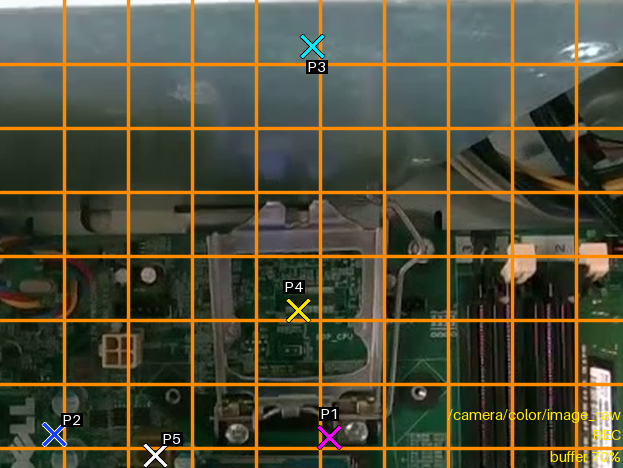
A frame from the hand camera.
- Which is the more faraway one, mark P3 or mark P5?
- Mark P5
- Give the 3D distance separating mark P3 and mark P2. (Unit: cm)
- 16.3 cm
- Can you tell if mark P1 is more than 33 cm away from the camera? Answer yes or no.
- No
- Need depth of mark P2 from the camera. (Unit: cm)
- 18.2 cm
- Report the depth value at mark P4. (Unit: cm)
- 19.3 cm
